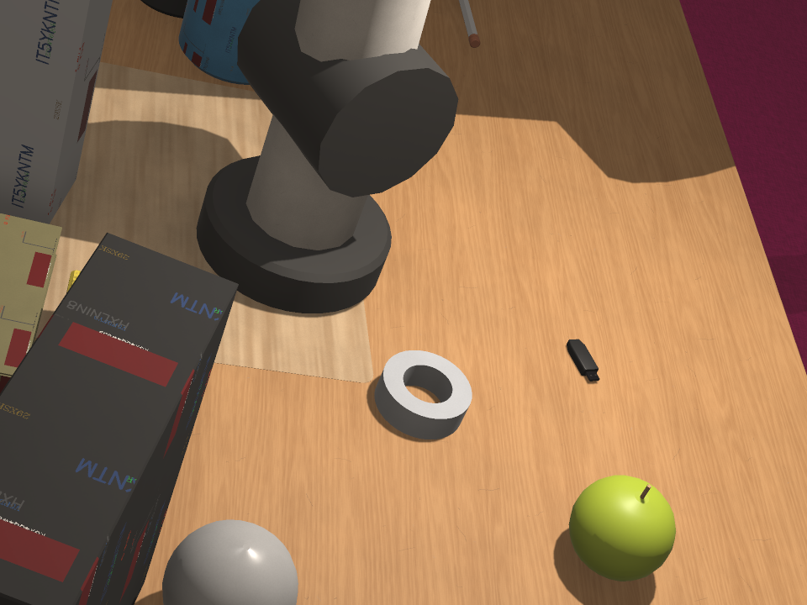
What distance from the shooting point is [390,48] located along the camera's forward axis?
2.682ft

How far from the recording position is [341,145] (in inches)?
32.67

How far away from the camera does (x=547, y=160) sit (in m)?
1.143

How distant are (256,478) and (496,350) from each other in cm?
21.5

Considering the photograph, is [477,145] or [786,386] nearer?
[786,386]

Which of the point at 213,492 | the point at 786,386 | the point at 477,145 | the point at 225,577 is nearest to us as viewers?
the point at 225,577

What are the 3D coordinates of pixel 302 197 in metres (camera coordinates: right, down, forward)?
(-0.063, -0.065, 0.887)

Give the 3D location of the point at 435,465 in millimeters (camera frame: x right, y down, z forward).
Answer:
(19, 98, 860)

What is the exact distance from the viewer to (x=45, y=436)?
50.9cm

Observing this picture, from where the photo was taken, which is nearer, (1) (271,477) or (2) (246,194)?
(1) (271,477)

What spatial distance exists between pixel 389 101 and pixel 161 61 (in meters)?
0.314

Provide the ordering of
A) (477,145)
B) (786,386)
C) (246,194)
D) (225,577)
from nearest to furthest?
1. (225,577)
2. (246,194)
3. (786,386)
4. (477,145)

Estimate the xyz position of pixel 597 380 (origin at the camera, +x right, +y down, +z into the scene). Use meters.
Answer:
(0.129, 0.052, 0.958)

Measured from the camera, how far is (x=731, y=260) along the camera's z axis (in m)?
1.119

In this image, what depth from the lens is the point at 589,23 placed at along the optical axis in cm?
133.5

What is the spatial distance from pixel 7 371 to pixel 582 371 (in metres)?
0.380

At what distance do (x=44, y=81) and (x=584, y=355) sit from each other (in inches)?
15.46

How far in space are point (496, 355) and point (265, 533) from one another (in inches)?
11.42

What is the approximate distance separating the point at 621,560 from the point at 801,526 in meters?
0.178

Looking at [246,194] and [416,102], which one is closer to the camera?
[416,102]

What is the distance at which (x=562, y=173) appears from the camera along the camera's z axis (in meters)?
1.136

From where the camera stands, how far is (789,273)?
9.074 feet

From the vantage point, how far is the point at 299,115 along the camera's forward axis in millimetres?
832
